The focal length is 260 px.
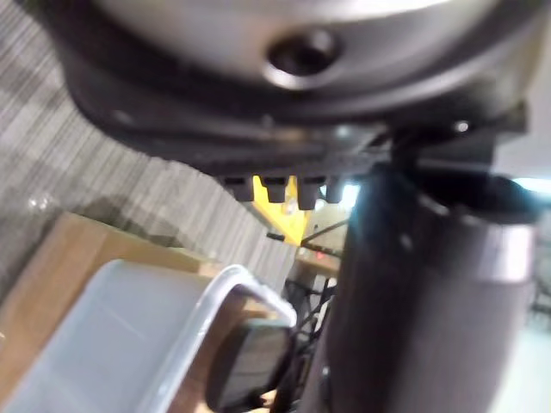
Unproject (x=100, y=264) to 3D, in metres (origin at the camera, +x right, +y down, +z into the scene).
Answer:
(-0.402, 0.096, 0.557)

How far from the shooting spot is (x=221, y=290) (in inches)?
15.96

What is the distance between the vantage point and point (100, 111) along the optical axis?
0.049m

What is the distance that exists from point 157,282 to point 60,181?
0.445 metres

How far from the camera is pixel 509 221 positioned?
0.139 feet

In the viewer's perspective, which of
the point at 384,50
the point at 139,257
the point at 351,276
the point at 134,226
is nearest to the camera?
the point at 384,50

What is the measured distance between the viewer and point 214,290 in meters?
0.404

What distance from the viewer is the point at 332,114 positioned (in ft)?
0.152

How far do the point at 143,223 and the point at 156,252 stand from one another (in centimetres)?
43.2

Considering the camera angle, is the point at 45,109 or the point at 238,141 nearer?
the point at 238,141

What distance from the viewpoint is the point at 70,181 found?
673 millimetres

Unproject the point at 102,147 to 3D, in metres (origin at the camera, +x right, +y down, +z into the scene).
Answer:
(-0.517, -0.203, 0.726)

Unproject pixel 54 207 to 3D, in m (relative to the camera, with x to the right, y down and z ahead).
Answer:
(-0.588, -0.031, 0.652)

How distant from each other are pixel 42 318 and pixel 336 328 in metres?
0.767

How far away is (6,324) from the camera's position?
1.962 ft

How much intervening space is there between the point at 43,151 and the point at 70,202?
0.449 feet

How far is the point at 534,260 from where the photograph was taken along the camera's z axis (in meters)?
0.043

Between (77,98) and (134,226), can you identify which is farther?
(134,226)

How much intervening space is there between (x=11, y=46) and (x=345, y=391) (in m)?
0.849

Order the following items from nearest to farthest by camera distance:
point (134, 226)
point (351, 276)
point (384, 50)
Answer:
point (384, 50), point (351, 276), point (134, 226)

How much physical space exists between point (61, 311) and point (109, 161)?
1.368 feet

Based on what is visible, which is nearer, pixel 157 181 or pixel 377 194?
pixel 377 194

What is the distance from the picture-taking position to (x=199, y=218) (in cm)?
112.2
